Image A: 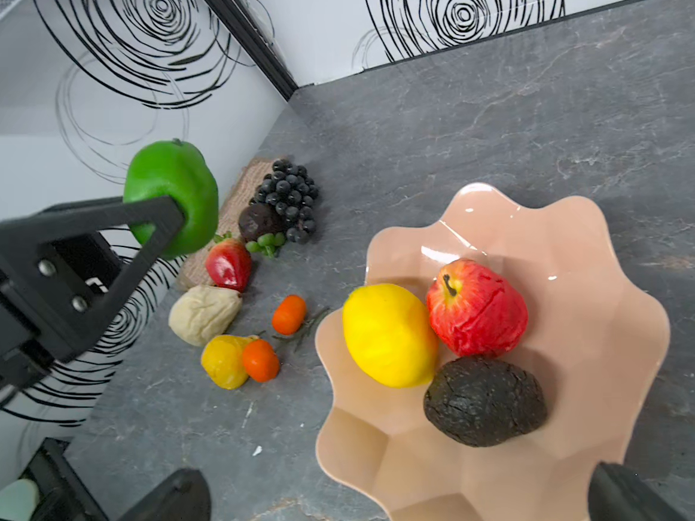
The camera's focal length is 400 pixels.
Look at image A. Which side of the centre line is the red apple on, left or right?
Right

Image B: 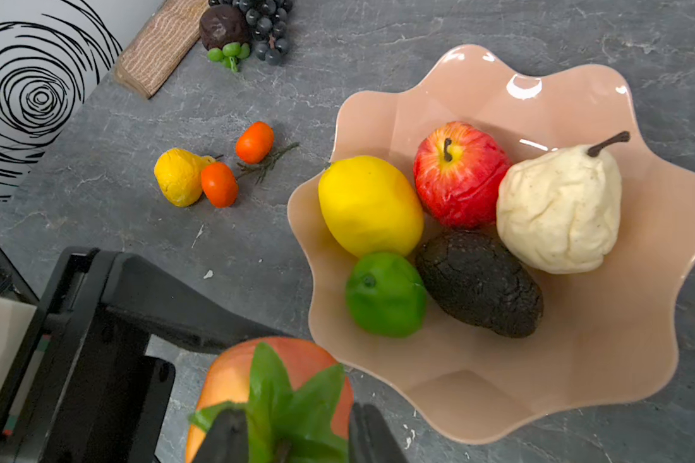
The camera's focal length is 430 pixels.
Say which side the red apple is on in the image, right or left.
Right

